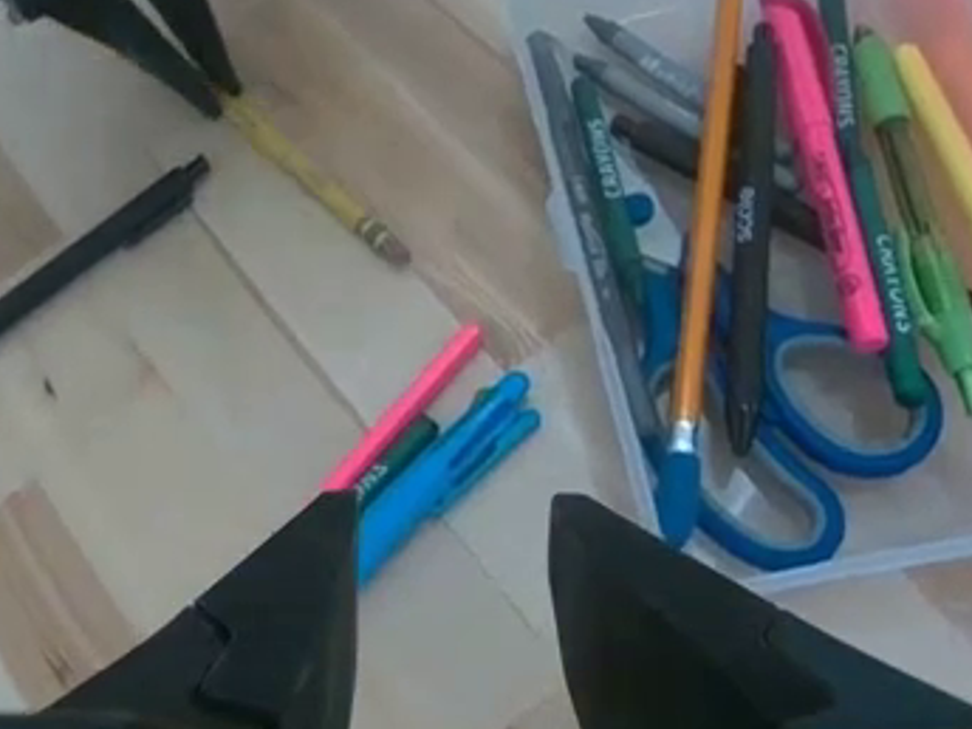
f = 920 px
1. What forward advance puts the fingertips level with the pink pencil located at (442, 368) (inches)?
6.8 inches
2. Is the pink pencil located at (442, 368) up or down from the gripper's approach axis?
down
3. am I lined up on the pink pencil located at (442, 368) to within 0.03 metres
no
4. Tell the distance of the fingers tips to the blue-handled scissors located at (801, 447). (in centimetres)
17.9 centimetres
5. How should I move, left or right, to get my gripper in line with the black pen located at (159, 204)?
left
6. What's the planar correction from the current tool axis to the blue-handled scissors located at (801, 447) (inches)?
4.3 inches right / 2.1 inches down
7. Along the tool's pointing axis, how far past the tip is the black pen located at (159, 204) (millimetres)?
233 millimetres
